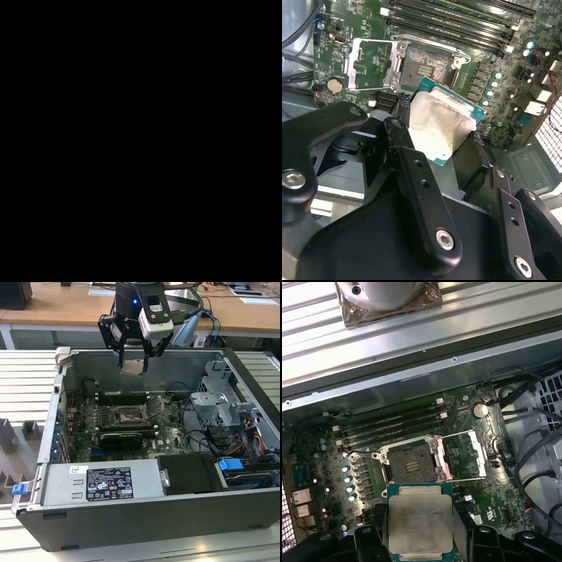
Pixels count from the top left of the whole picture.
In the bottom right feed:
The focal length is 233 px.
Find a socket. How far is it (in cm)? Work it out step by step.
Location: (409, 465)
Endpoints: (385, 470), (443, 455)
Size in the image = sqrt((443 - 385)^2 + (470 - 455)^2) = 60 px
Actual size: about 8.4 cm
Distance from the camera = focal length * actual size / size in the image = 233 * 8.4 / 60 = 32.6 cm
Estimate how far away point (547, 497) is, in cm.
33.2
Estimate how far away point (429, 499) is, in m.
0.15
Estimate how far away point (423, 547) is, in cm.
15.1
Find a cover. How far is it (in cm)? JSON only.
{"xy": [470, 454], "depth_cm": 32.6}
